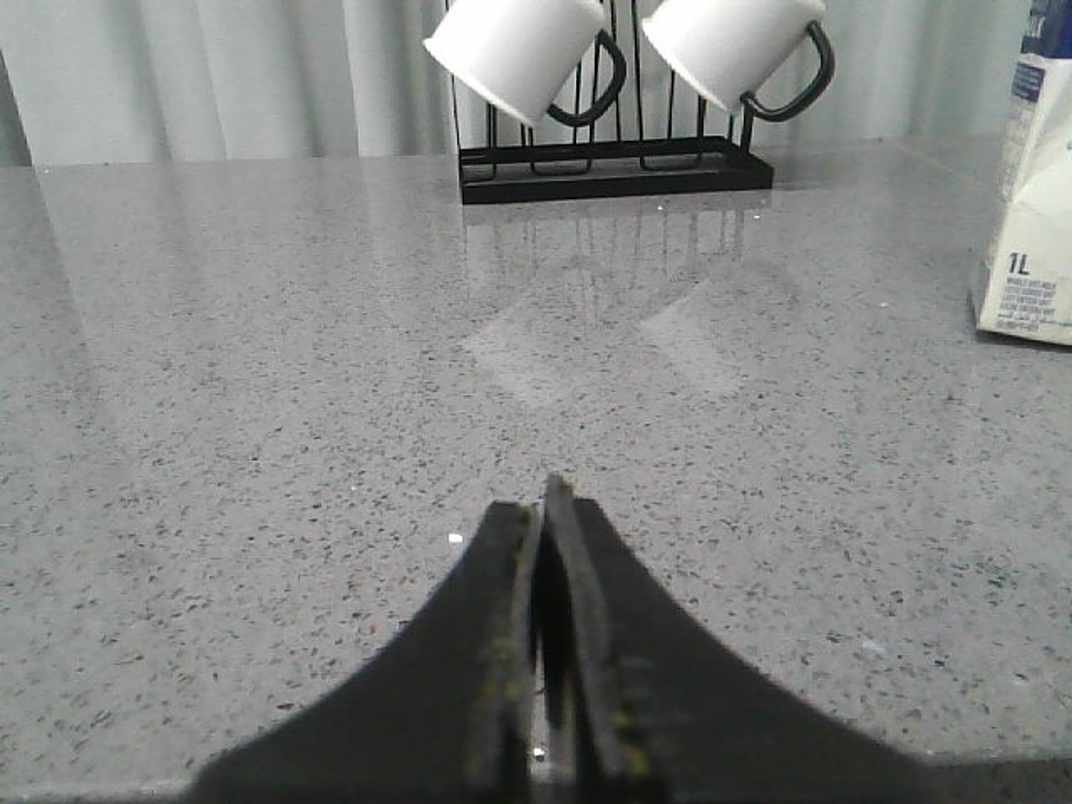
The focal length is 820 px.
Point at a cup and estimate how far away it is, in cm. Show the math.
Pixel: (511, 51)
Edges: (443, 63), (625, 63)
Span in the image = 625 - 443 = 182 px
Physical span ≈ 12.2 cm
Depth = focal length × physical span / span in the image = 820 × 12.2 / 182 = 55.0 cm
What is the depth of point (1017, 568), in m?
0.224
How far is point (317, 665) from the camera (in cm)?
19.9
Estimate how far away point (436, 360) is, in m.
0.350
